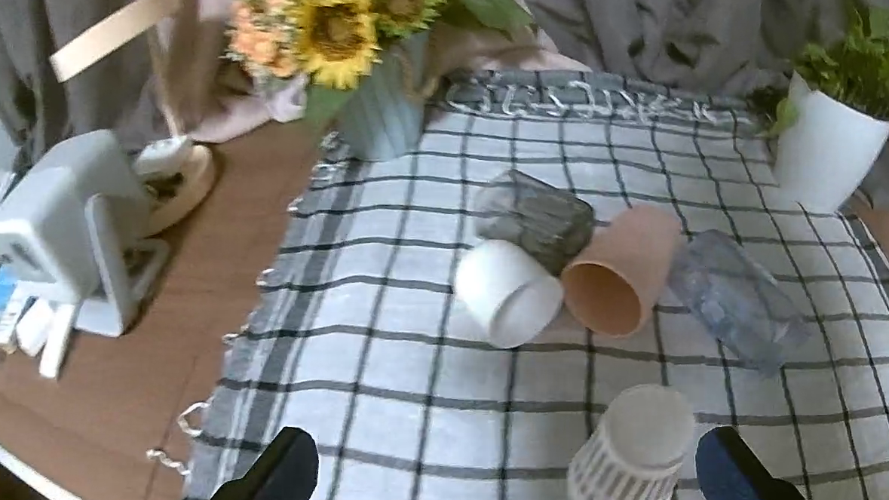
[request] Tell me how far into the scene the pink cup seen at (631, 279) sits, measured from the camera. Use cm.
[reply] 32.4 centimeters.
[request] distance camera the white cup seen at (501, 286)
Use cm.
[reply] 32.7 centimeters.
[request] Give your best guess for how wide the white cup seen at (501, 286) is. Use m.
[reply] 0.086 meters.
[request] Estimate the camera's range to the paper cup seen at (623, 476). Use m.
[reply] 0.222 meters.
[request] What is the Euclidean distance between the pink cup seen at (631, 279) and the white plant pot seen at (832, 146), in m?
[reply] 0.334 meters.
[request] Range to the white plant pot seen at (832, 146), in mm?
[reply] 410 millimeters.
